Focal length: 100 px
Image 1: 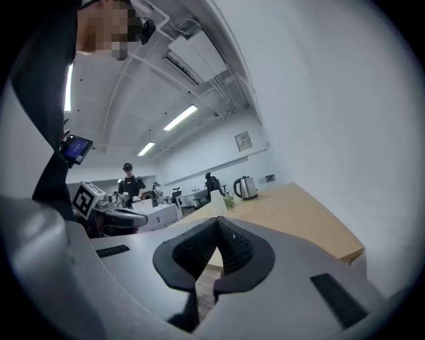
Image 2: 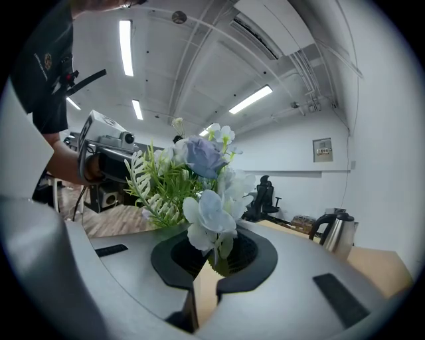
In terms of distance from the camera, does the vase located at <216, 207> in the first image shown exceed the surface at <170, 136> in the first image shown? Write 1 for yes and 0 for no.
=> 0
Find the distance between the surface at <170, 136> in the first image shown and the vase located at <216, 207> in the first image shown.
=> It's about 4.3 metres.
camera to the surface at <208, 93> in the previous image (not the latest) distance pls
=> The depth is 2.2 metres.
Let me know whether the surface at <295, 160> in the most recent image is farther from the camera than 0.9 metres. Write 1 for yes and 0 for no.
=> 1
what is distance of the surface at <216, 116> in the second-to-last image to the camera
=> 2.7 metres, roughly.
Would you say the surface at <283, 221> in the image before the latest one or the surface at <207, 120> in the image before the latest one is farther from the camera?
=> It's the surface at <207, 120> in the image before the latest one.
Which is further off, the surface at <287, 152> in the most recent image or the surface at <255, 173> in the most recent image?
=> That's the surface at <255, 173> in the most recent image.
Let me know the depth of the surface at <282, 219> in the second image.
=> The camera is 2.3 metres from the surface at <282, 219> in the second image.
